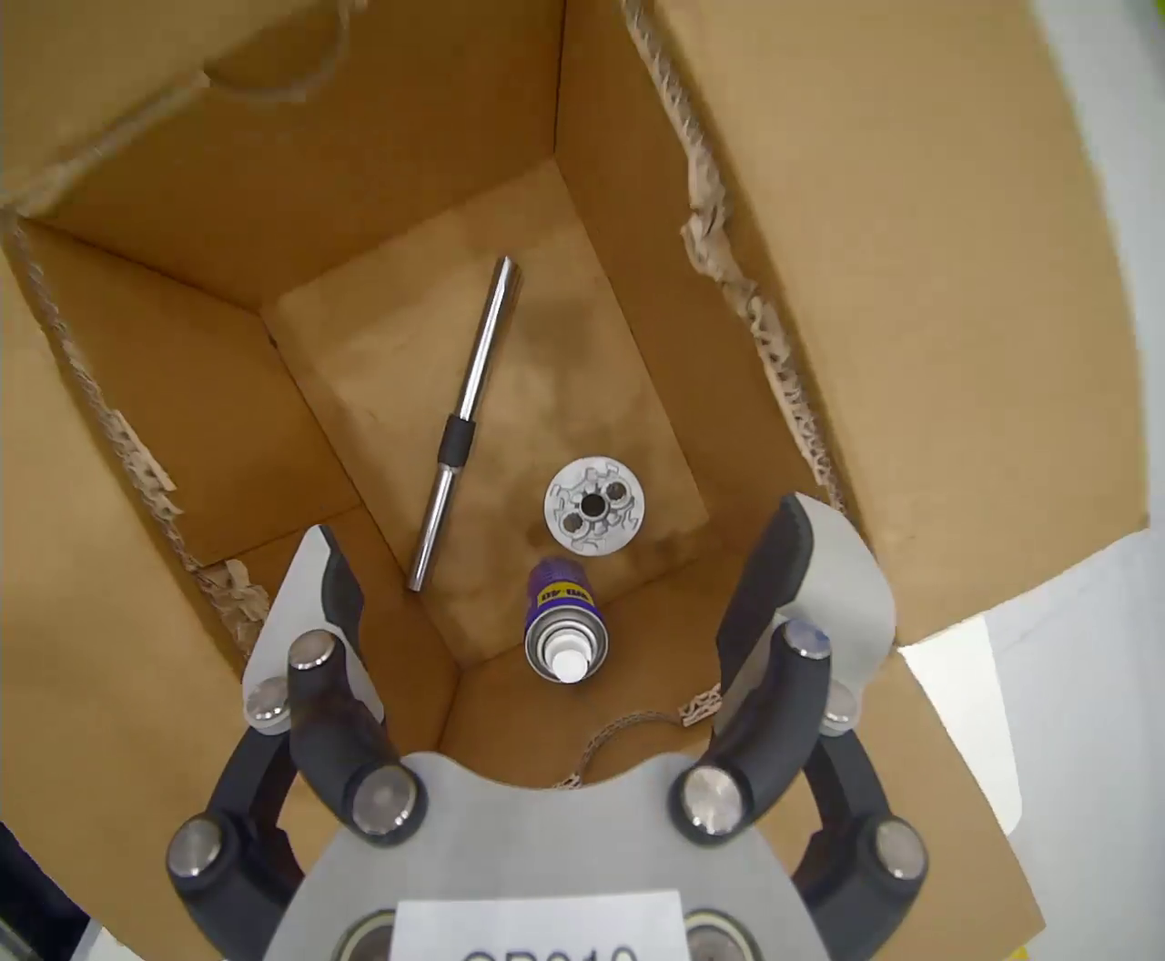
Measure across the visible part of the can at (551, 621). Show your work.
True size ≈ 4.1 cm
Edge pixels: (524, 621), (603, 621)
Size in the image = 603 − 524 = 79 px
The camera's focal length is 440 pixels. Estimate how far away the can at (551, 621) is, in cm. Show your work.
Distance from the camera = focal length × true size / size in the image = 440 × 4.1 / 79 = 22.8 cm
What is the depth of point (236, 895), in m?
0.06
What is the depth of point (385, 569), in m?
0.29
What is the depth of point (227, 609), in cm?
16.8
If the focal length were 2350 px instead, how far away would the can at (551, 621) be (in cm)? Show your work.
Distance from the camera = focal length × true size / size in the image = 2350 × 4.1 / 79 = 122.0 cm
